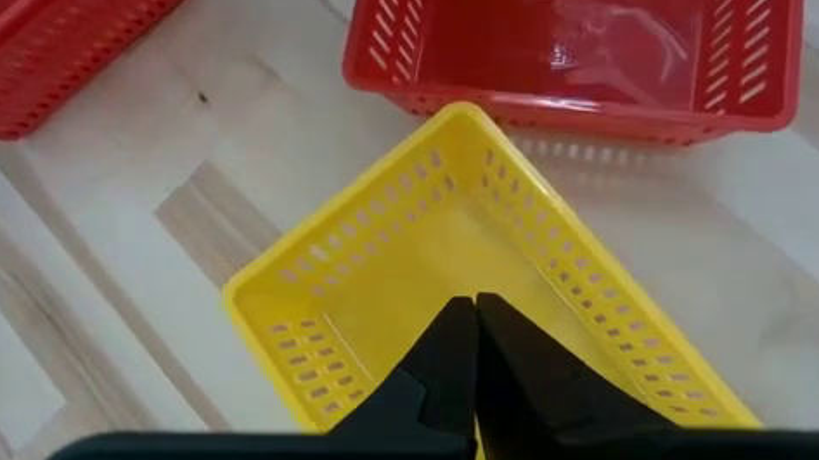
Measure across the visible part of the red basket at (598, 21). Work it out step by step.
Actual span ≈ 15.3 cm
Opposite edges: (350, 27), (800, 27)
Span in the image = 800 - 350 = 450 px
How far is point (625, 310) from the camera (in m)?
0.18
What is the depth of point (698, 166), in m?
0.24
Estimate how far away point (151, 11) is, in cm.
27.7
